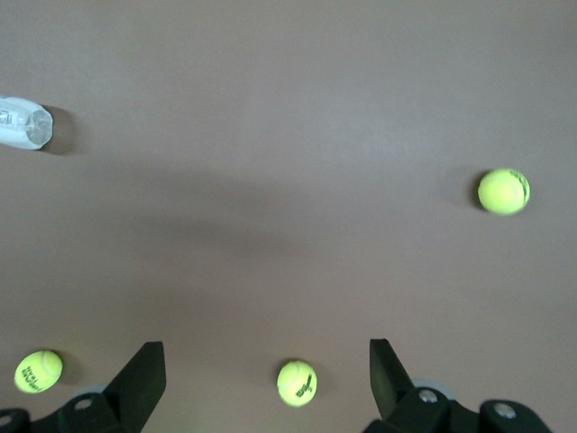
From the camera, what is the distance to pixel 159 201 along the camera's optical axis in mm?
583

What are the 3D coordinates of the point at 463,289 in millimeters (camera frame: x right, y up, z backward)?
(290, -119, -582)

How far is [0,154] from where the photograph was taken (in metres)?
0.58

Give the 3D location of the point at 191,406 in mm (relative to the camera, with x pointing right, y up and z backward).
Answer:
(-187, -356, -654)

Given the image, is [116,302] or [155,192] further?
[116,302]

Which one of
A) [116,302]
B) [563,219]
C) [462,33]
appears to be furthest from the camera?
[116,302]

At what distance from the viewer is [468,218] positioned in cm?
56.0

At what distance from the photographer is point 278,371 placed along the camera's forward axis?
2.065 feet

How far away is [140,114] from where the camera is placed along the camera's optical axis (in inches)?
21.96

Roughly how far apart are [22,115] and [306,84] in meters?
0.42

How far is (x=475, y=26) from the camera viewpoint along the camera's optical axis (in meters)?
0.51

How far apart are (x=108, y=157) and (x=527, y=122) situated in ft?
2.19

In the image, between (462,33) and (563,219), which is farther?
(563,219)

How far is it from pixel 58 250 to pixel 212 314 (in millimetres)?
294

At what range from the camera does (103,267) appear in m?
0.61

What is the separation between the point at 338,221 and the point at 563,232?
1.180 feet

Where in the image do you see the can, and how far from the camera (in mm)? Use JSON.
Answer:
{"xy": [23, 124], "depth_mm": 510}

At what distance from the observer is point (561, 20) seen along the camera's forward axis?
0.50m
